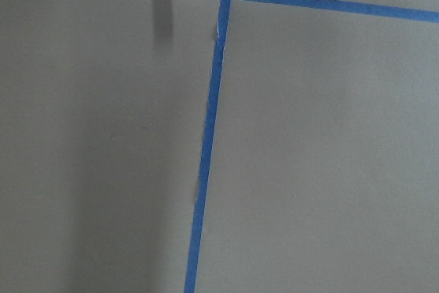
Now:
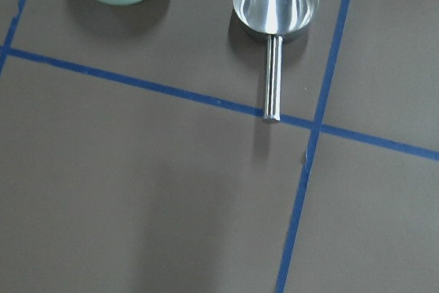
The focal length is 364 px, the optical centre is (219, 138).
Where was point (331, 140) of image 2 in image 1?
[245, 6]
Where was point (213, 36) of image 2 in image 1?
out of view
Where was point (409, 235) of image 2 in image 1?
[344, 106]
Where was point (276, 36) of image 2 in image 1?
out of view
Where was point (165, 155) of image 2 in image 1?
[49, 52]
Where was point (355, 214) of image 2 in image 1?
[280, 90]
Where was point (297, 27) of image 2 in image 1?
out of view
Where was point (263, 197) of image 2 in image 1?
[173, 85]
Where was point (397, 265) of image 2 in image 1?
[333, 141]
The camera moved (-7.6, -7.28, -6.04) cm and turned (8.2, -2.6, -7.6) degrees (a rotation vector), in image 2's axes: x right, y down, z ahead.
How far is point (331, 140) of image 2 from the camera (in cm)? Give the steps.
Match in image 1: (245, 6)
Lens distortion: small
Corrected for the turn = (245, 6) rotated by (-8.2, 2.6, 7.6) degrees = (274, 67)
Disparity in y = 67 - 140 = -73 px
Pixels from centre = 67 - 138 = -71 px
Depth = (focal length · move down - pixels from centre · move ahead) / disparity = (364 · (-7.28) - (-71) · (-6.04)) / (-73) = (-2649.92 - 428.84) / (-73) = -3078.76 / (-73) = 42.2 cm
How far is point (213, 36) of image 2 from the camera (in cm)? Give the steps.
Match in image 1: out of view, so can't triangulate
Estimated depth ≈ 45.3 cm
